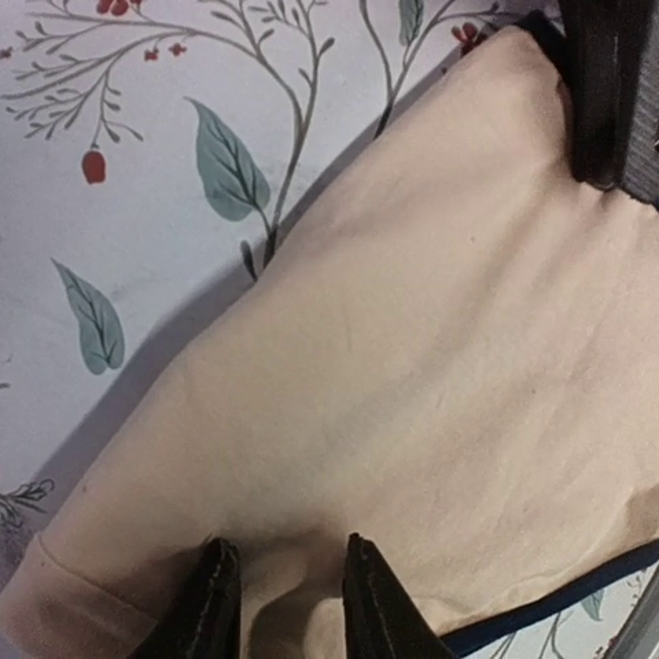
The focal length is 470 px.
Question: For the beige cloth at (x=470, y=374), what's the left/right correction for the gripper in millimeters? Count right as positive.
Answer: +42

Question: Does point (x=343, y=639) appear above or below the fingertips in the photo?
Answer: below

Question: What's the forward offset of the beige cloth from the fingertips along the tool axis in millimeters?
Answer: 28

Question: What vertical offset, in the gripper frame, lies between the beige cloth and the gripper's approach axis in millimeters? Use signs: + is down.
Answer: -31

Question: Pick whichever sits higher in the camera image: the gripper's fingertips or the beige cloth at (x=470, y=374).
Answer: the beige cloth at (x=470, y=374)

